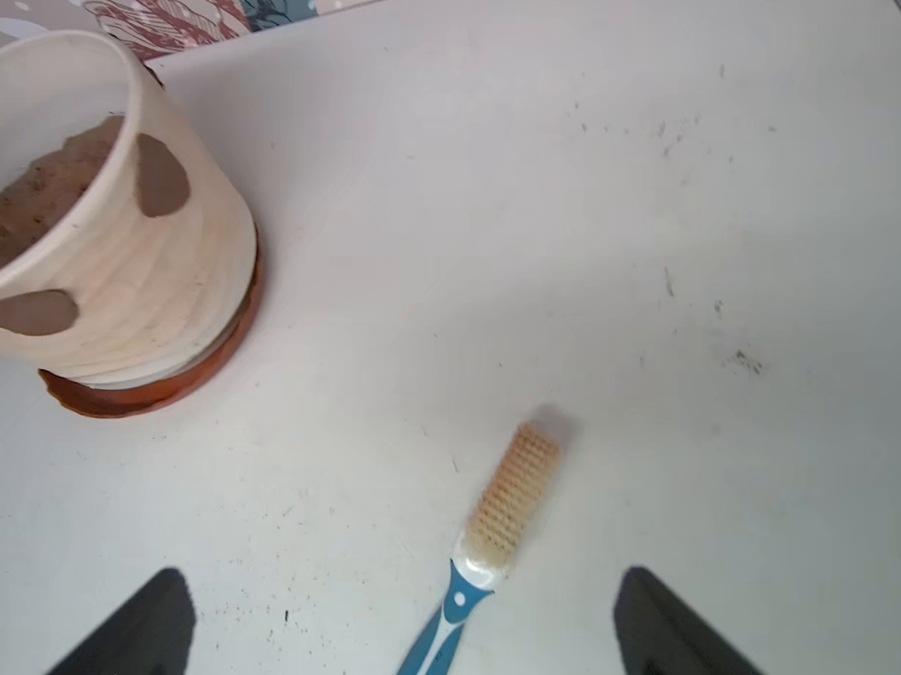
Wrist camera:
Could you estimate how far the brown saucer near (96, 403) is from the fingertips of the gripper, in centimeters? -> 39.6 centimeters in a straight line.
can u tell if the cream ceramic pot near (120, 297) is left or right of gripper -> From what I can see, left.
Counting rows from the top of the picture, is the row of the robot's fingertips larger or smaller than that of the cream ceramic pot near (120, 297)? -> The row number is larger for the robot's fingertips.
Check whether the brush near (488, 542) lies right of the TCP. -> yes
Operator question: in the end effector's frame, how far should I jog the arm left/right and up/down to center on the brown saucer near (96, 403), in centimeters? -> It's 25.3 centimeters left and 15.2 centimeters down in the gripper's frame.
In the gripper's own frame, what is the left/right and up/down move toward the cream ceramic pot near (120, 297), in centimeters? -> Move 17.1 centimeters left and 3.5 centimeters down.
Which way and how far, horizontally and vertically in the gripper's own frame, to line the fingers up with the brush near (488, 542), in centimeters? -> The sideways and vertical offset from the gripper's axis to the brush near (488, 542) is 4.8 centimeters right and 14.5 centimeters down.
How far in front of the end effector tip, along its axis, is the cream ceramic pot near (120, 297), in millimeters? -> Still 204 millimeters.
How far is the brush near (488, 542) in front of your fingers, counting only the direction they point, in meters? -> 0.133 meters.
